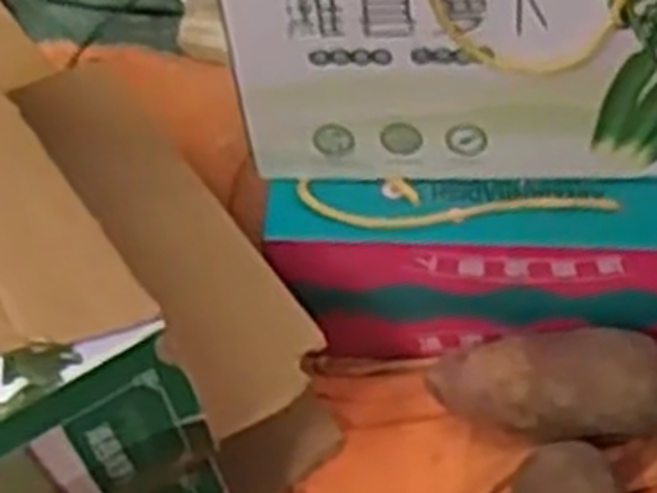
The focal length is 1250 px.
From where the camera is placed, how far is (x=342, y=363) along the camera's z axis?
3.039 feet

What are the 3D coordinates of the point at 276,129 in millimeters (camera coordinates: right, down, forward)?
(-33, -77, 823)

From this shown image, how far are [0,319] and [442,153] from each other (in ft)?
1.104

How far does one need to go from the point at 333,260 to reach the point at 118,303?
23.9 cm

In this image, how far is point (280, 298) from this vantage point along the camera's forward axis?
78.4 centimetres

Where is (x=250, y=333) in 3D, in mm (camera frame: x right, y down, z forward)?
(-47, 53, 771)

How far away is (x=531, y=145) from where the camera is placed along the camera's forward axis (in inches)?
32.18

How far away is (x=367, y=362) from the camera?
91.9 centimetres

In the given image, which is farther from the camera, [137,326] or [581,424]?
[581,424]

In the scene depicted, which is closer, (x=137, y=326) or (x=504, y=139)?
(x=137, y=326)

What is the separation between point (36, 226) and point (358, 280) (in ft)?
0.835

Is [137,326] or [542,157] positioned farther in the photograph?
[542,157]

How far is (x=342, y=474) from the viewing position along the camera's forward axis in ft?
2.798

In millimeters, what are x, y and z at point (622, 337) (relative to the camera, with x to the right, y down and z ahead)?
(194, 60, 811)

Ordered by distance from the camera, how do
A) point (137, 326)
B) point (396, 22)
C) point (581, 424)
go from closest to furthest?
point (137, 326)
point (396, 22)
point (581, 424)

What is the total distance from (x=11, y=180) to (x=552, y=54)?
0.323 m

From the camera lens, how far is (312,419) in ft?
2.835

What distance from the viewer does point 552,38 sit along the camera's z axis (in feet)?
2.427

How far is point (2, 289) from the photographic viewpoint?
0.607 meters

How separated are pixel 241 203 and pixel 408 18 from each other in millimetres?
314

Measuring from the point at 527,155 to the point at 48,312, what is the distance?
35.6cm

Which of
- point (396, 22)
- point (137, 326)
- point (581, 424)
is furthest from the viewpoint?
point (581, 424)

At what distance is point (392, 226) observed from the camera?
32.33 inches
